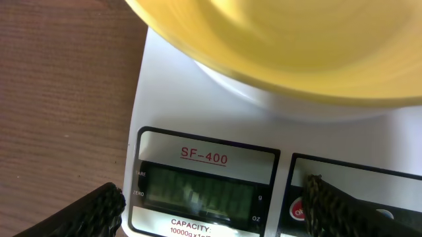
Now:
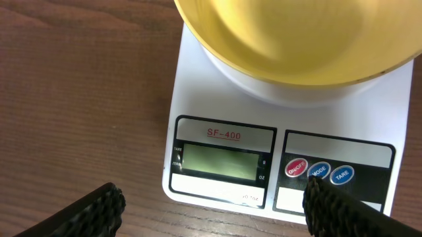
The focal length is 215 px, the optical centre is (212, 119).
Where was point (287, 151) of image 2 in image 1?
[293, 183]
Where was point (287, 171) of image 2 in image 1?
[293, 212]
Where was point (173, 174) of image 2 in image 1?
[134, 207]
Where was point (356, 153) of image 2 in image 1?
[397, 192]
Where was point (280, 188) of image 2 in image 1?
[282, 235]
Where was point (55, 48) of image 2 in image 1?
out of view
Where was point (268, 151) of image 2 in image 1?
[267, 182]
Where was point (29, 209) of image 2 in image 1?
out of view
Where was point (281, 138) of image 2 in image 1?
[285, 165]
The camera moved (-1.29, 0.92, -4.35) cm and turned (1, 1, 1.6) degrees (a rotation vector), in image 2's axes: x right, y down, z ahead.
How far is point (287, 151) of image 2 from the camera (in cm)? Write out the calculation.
In image 1: (293, 183)
Lens distortion: small
With the camera's turn undone = (293, 183) rotated by (-1, -1, -1.6) degrees = (291, 184)
Shift in y = 184 - 151 = 33 px
Pixels from centre = 184 - 119 = 65 px
Depth = (focal length * move down - pixels from centre * move ahead) / shift = (215 * 0.92 - 65 * (-4.35)) / 33 = (197.8 - (-282.75)) / 33 = 480.55 / 33 = 14.6 cm
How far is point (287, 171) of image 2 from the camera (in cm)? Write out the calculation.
In image 1: (293, 212)
Lens distortion: small
With the camera's turn undone = (293, 212) rotated by (-1, -1, -1.6) degrees = (292, 214)
Shift in y = 214 - 171 = 43 px
Pixels from centre = 214 - 119 = 95 px
Depth = (focal length * move down - pixels from centre * move ahead) / shift = (215 * 0.92 - 95 * (-4.35)) / 43 = (197.8 - (-413.25)) / 43 = 611.05 / 43 = 14.2 cm
